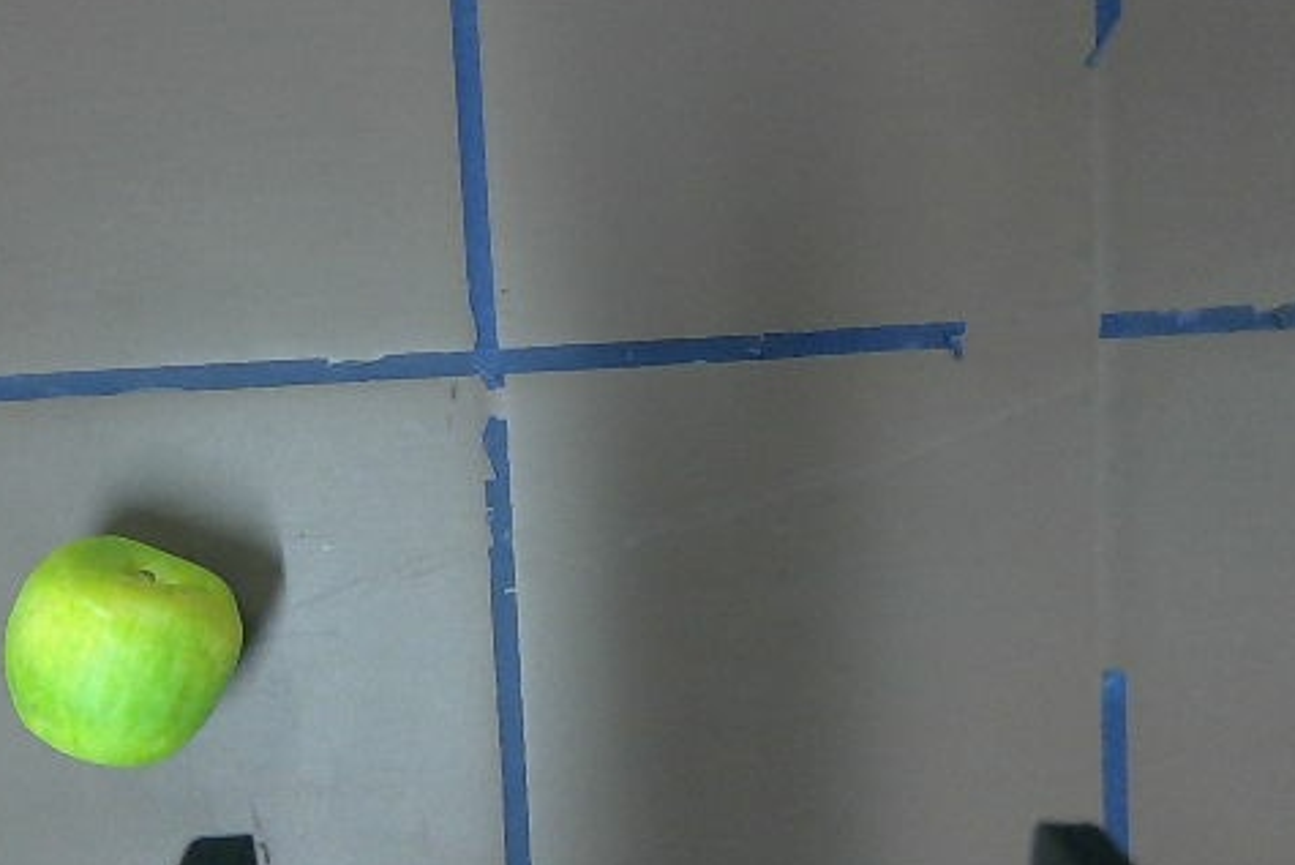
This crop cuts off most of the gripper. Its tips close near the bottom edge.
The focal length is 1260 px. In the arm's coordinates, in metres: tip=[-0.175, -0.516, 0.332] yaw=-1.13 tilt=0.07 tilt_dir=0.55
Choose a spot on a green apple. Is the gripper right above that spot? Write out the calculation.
Green apple: pixel (124, 653)
Where the gripper would land: (585, 511)
Error right in the picture ≈ -0.160 m
Error up in the picture ≈ -0.036 m
Picture right, in the arm's axes = (cos(yaw), sin(yaw)) = (cos(-1.13), sin(-1.13)) = (0.427, -0.904)
Picture up, in the arm's axes = (-sin(yaw), cos(yaw)) = (0.904, 0.427)
Move = error right * picture right + error up * picture up = -0.160 * (0.427, -0.904) + (-0.036) * (0.904, 0.427) = (-0.101, 0.129) m
Goal = tip + move = (-0.175, -0.516) + (-0.101, 0.129) = (-0.276, -0.387) m
Length of the move = sqrt((-0.101)^2 + 0.129^2) = 0.164 m
Lined up (within 0.02 m)? 0.164 >= 0.02, so no
